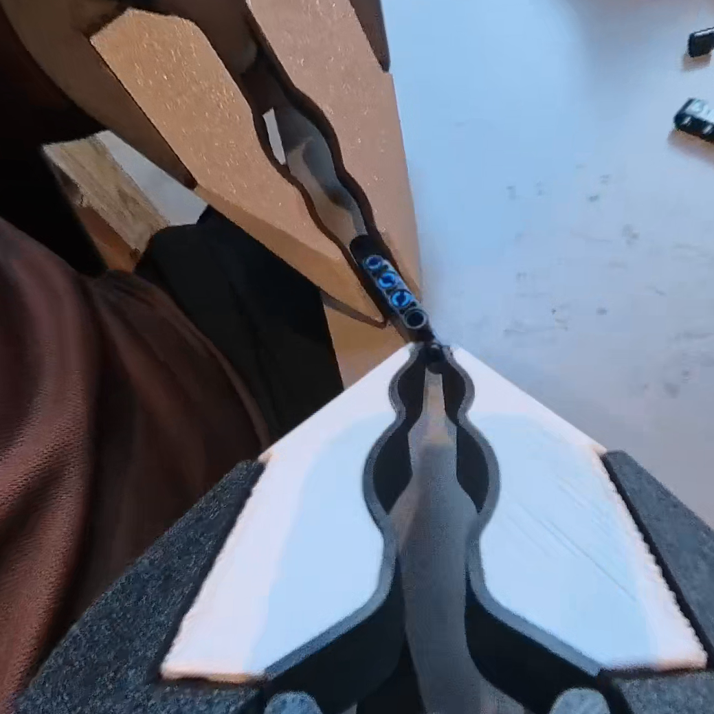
| the surface at (99, 688) vs the surface at (446, 47) nearer | The surface at (99, 688). |
| lens-to-surface at (29, 391) distance | 18.4 centimeters. |
| the surface at (50, 662) camera range | 6.7 centimeters. |
| sensor-to-surface at (310, 44) distance | 15.9 centimeters. |
